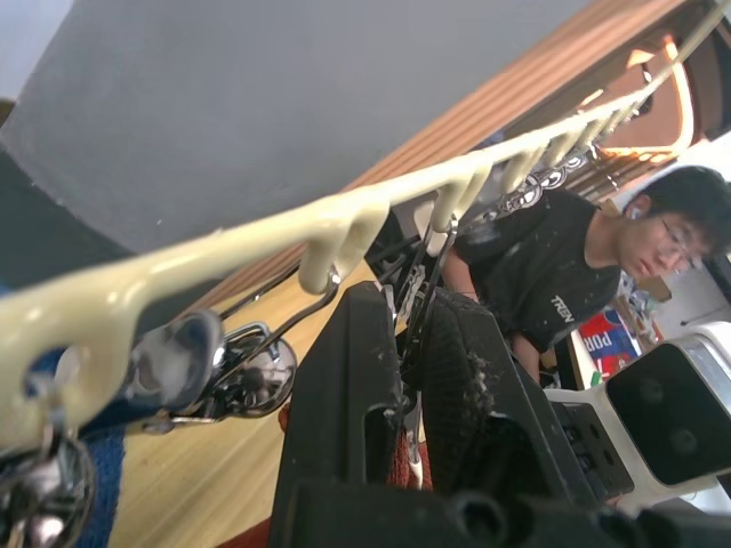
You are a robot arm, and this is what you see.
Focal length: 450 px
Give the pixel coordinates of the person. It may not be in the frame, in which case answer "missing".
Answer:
(548, 275)
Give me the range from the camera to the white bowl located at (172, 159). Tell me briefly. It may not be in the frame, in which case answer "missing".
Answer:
missing
